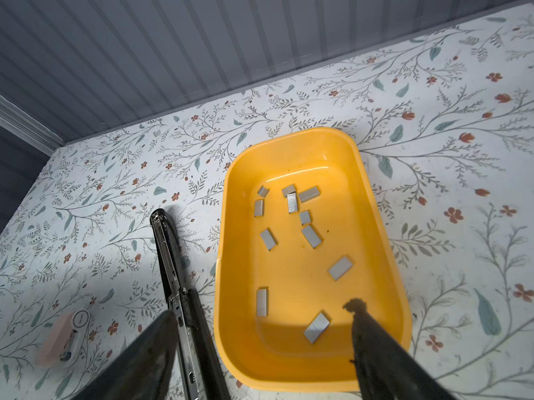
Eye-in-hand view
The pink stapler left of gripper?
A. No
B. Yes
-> B.
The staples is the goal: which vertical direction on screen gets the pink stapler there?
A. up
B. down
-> A.
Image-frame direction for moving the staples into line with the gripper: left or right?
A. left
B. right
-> A.
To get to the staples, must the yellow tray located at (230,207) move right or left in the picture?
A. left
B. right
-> B.
